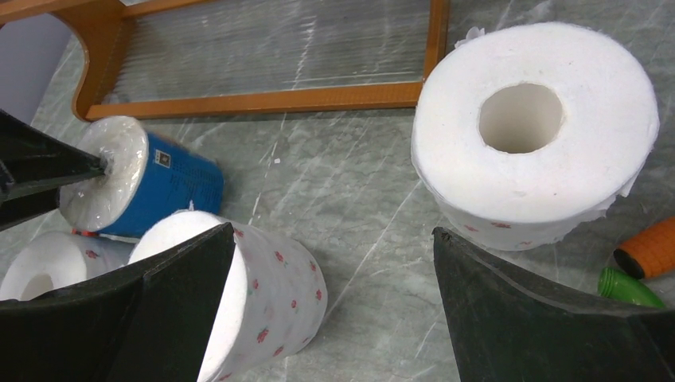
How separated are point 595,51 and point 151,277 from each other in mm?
211

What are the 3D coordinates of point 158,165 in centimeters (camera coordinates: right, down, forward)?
(-16.3, -2.1, 30.2)

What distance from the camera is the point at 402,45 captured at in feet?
1.133

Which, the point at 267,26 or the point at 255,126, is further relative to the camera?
the point at 267,26

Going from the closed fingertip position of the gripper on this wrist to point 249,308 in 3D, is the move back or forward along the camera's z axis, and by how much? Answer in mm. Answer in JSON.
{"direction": "forward", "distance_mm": 57}

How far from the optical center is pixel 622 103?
0.158m

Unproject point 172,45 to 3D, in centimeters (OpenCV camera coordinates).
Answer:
(-24.4, -20.4, 48.7)

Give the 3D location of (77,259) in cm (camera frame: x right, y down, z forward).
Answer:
(-21.1, 5.6, 27.0)

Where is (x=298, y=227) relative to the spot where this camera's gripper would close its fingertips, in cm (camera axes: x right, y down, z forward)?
(-3.8, 1.8, 18.6)

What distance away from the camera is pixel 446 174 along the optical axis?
7.01 inches

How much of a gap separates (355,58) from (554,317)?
1.121 ft

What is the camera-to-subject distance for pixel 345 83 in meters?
0.358

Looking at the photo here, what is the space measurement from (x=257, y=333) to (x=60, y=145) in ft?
0.762

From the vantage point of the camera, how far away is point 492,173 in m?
0.171

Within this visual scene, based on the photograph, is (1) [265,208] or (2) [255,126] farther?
(2) [255,126]

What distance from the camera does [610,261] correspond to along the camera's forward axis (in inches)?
9.31

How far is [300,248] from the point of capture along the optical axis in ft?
1.015

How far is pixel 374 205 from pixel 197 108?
241 millimetres

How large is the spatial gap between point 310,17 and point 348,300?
318 mm

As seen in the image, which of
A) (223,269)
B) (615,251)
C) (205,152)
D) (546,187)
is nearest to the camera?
(223,269)

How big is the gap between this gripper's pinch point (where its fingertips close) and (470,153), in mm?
84

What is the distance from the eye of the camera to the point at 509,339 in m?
0.078

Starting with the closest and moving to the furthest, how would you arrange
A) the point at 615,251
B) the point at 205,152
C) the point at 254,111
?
the point at 615,251 → the point at 254,111 → the point at 205,152

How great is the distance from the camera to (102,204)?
294mm

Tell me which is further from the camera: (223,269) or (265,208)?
(265,208)

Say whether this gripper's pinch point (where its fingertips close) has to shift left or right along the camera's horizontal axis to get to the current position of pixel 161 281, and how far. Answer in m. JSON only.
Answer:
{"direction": "left", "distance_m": 0.043}

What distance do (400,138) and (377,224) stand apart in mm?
83
